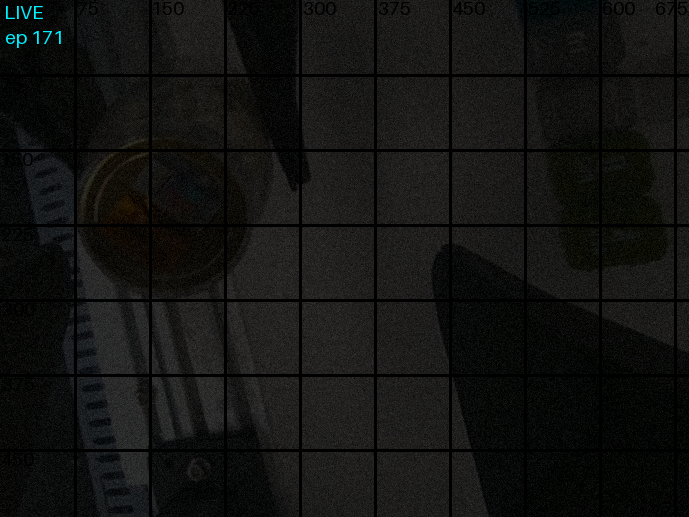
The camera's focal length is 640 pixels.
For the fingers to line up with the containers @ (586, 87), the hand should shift 5.9 in right.
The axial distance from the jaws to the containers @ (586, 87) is 5.3 in.
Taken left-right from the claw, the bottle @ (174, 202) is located 0.7 in left.
